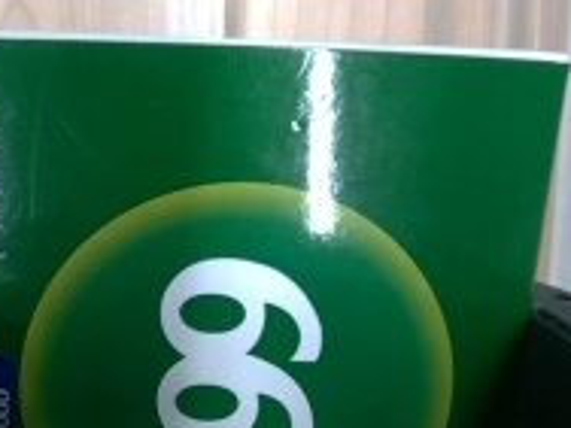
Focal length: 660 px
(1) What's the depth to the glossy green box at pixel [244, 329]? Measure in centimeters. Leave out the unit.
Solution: 8.1
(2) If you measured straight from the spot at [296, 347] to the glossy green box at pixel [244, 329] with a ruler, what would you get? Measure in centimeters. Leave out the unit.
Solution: 0.7
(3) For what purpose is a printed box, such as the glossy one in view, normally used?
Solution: A printed box is normally used to hold and protect a product while displaying information about it.
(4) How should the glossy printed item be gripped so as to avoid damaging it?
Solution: Gently, by its edges, without crushing
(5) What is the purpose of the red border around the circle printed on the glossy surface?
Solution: The border around the circle is not red but yellowish green.
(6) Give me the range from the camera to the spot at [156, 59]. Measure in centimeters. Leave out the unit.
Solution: 7.7
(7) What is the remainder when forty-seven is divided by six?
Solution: The remainder is five.
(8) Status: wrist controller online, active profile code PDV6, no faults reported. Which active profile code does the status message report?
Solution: Profile code PDV6
